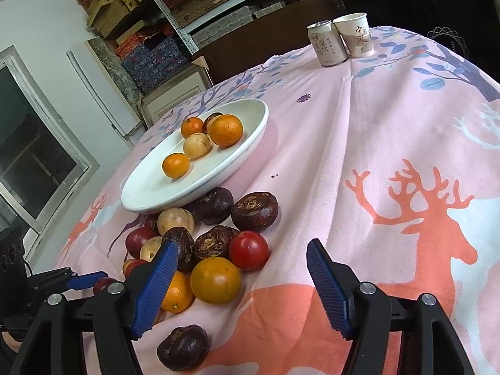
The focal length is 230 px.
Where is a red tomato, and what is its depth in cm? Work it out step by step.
Location: (248, 248)
Edges: (235, 264), (262, 237)
Size in the image = √((262 - 235)² + (264 - 237)²) = 38 px
True size ≈ 2.9 cm
Distance = focal length × true size / size in the image = 230 × 2.9 / 38 = 17.6 cm
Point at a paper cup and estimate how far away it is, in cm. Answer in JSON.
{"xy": [353, 27], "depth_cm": 31.0}
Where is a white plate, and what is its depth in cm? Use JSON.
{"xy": [147, 191], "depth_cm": 34.3}
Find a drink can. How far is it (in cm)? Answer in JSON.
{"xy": [323, 33], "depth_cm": 34.9}
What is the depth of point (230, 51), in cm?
114.3
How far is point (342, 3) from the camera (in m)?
0.79
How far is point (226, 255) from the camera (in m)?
0.18
